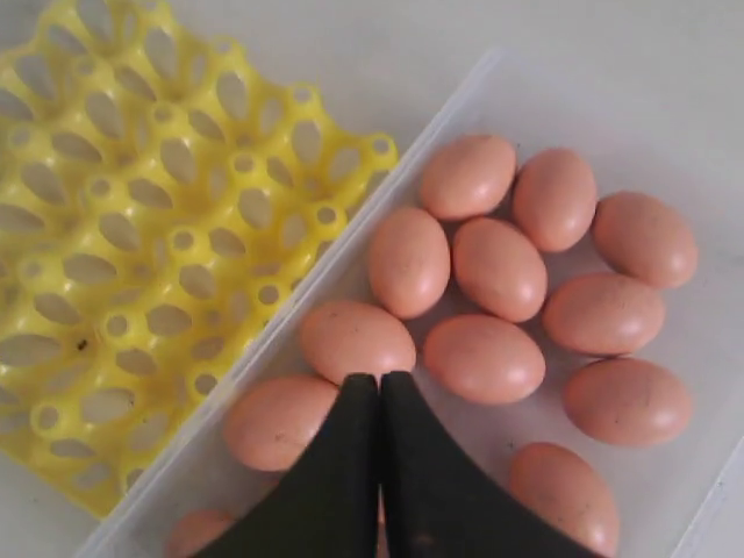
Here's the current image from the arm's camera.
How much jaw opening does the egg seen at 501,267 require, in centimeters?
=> 5.4 centimeters
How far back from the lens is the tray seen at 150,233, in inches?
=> 11.4 inches
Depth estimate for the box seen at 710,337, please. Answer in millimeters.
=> 323 millimeters
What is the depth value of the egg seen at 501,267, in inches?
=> 10.8 inches
